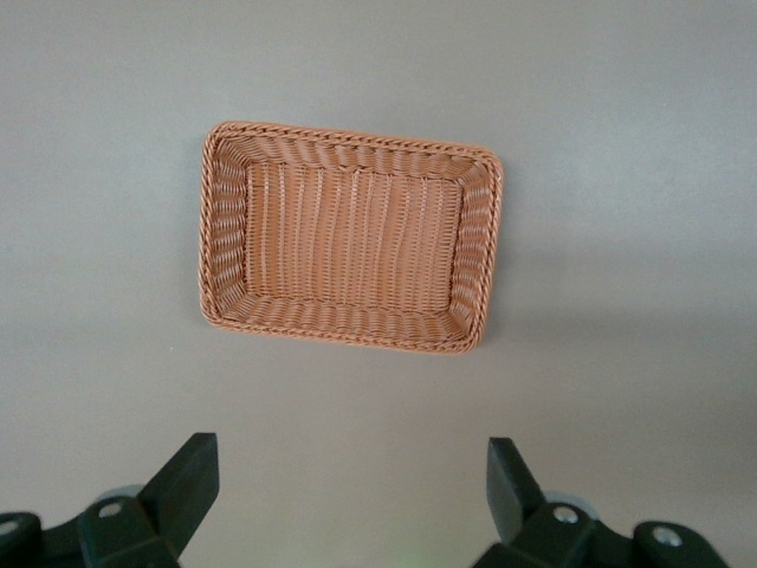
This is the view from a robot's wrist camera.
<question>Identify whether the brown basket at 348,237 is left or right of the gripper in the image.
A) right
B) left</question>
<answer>B) left</answer>
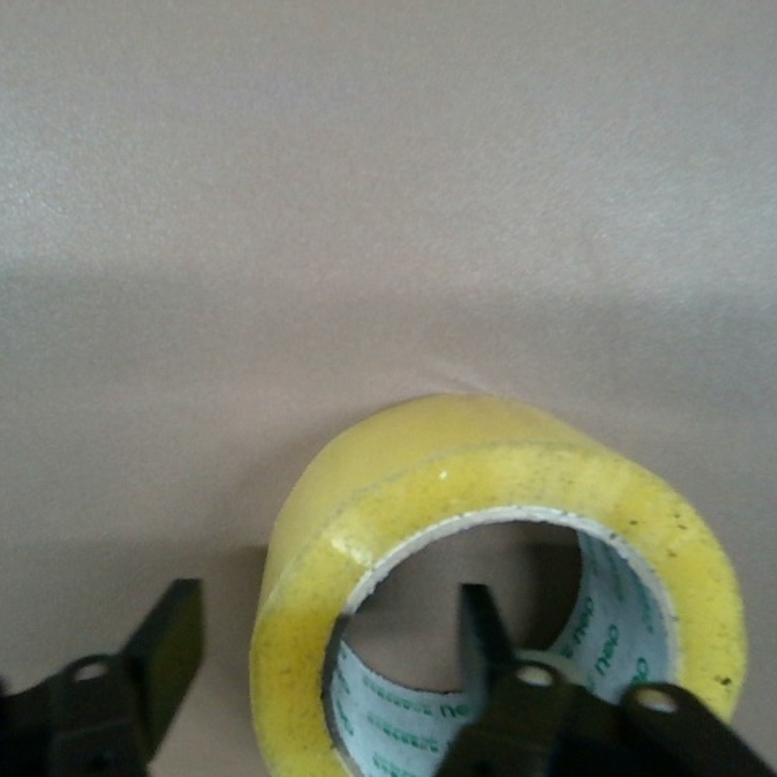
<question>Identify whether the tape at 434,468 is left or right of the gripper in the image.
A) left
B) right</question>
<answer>B) right</answer>
